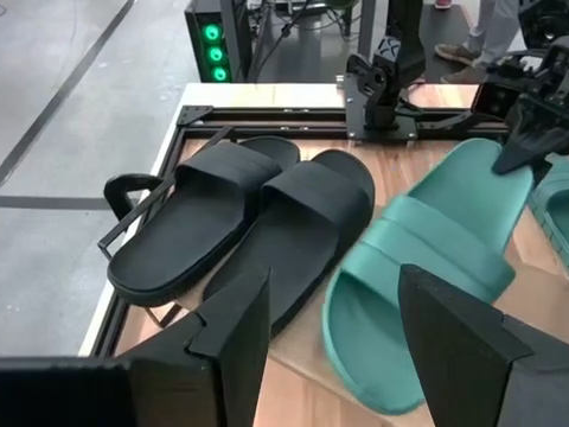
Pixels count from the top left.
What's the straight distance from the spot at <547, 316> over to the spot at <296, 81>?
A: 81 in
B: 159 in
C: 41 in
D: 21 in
A
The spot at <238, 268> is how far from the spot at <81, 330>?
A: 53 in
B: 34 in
A
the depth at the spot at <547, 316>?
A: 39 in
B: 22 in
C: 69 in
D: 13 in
D
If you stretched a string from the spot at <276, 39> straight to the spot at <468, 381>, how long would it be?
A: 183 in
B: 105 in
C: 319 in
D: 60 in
B
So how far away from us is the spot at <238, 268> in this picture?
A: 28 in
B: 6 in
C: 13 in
C
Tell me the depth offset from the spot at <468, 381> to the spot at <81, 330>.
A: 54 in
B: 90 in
A
